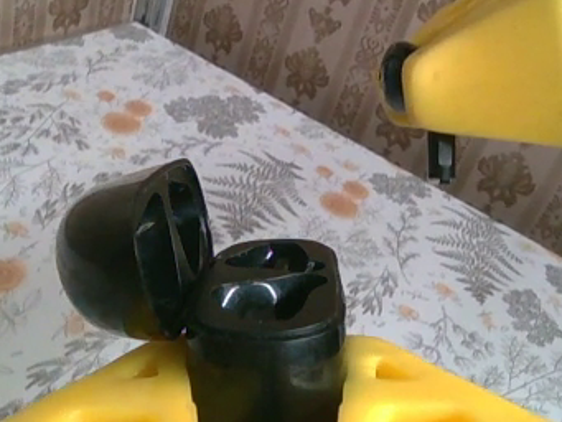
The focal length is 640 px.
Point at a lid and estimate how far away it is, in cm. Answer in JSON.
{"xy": [135, 246], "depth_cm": 7.4}
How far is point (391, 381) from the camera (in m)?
0.075
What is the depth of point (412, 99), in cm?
13.3
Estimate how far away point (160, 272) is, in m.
0.077
